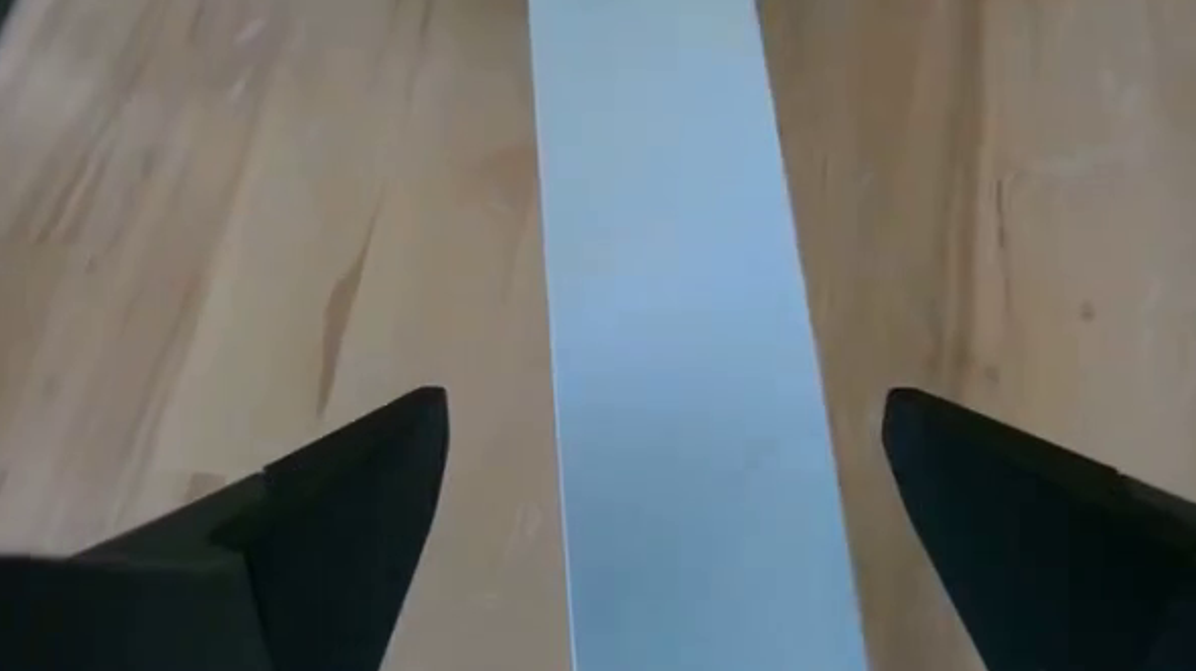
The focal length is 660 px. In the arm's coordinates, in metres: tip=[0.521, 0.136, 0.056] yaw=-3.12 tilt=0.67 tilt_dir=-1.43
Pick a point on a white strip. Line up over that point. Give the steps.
White strip: pixel (661, 519)
Spot straight below the gripper: (679, 429)
Gap right in the picture ≈ -0.002 m
Gap up in the picture ≈ -0.015 m
Picture right, in the arm's axes = (cos(yaw), sin(yaw)) = (cos(-3.12), sin(-3.12)) = (-1.000, -0.022)
Picture up, in the arm's axes = (-sin(yaw), cos(yaw)) = (0.022, -1.000)
Move = gap right * picture right + gap up * picture up = -0.002 * (-1.000, -0.022) + (-0.015) * (0.022, -1.000) = (0.002, 0.015) m
New position = tip + move = (0.521, 0.136) + (0.002, 0.015) = (0.523, 0.151) m
Distance to move = sqrt(0.002^2 + 0.015^2) = 0.015 m
Lined up already (within 0.02 m)? 0.015 < 0.02, so yes
